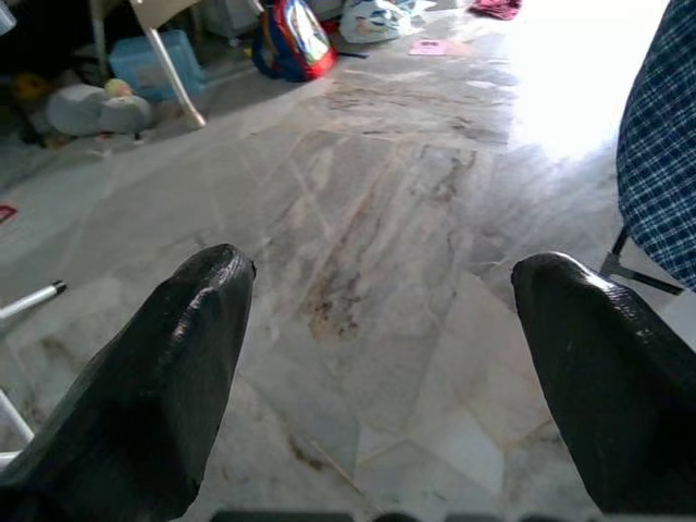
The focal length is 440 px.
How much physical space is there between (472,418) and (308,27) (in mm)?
1468

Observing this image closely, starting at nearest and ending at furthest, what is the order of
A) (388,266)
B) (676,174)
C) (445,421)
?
(676,174)
(445,421)
(388,266)

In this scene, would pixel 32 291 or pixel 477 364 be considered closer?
pixel 477 364

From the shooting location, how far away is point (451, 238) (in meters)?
1.061

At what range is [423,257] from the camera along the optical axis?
103.1 cm

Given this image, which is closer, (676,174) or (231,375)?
(231,375)

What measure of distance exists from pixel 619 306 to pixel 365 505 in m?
0.752

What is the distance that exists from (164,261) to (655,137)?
103.1 cm

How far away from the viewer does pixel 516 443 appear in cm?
74.5

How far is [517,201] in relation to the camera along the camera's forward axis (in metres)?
1.123

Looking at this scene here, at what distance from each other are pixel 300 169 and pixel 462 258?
56.5 centimetres

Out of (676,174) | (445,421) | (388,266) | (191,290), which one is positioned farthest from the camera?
(388,266)

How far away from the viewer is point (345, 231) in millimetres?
1115

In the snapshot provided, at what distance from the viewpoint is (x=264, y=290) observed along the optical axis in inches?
39.88

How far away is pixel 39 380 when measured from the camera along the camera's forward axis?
916 millimetres

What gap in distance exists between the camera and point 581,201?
109.9 centimetres

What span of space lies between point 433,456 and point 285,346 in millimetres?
355

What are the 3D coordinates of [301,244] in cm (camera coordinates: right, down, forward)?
(-11.3, -3.1, 109.9)

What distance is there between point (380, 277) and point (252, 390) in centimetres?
36.4

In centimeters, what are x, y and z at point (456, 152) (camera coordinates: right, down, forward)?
(31.7, -30.2, 128.3)

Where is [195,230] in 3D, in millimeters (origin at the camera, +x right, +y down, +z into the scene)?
(-407, -71, 1180)

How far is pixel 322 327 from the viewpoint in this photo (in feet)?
3.054

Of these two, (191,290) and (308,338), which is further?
(308,338)
